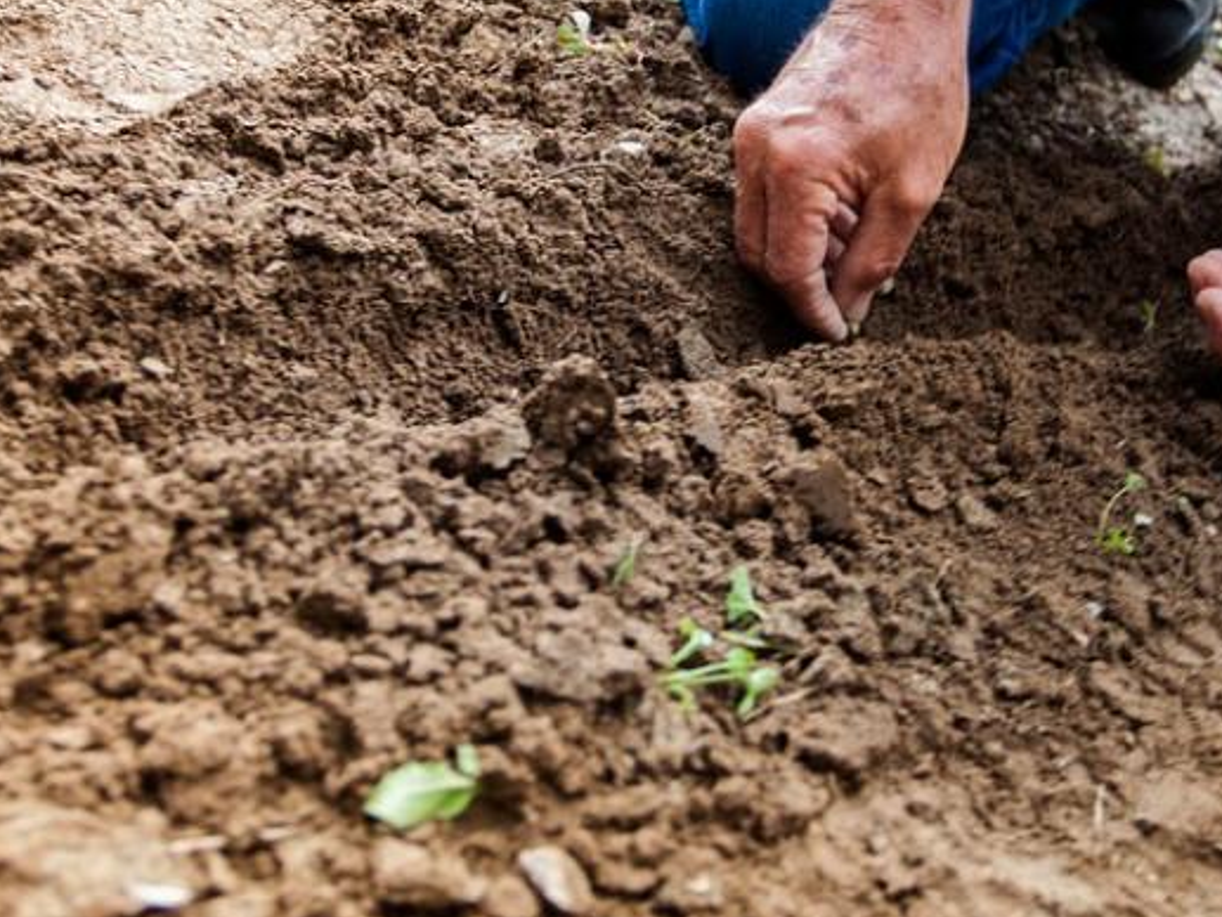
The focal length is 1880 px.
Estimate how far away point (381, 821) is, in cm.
67.6
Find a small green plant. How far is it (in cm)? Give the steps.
Pixel: (731, 653)
Edges: (693, 710), (752, 580)
Size in the image = √((752 - 693)² + (710 - 580)²) = 143 px
Real size ≈ 5.7 cm
Distance = focal length × real size / size in the image = 1880 × 5.7 / 143 = 74.9 cm
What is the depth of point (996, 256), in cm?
105.4
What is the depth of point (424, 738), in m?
0.69
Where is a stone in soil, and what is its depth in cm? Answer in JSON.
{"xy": [50, 882], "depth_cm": 62.5}
